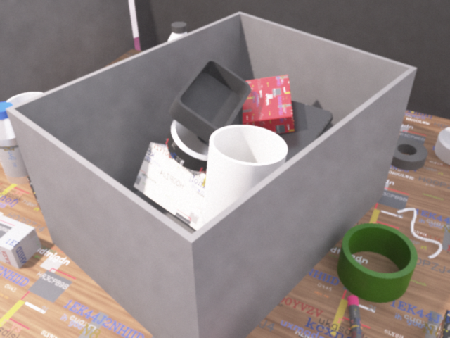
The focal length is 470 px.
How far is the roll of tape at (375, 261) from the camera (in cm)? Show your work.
True size ~ 10.2 cm
Edge pixels: (363, 299), (388, 226)
Size in pixels = sqrt((388 - 363)**2 + (299 - 226)**2) = 77 px
Distance from the camera = focal length * true size / size in pixels = 470 * 10.2 / 77 = 62.3 cm
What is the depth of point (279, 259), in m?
0.518
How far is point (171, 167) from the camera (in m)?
0.645
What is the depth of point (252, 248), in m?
0.452
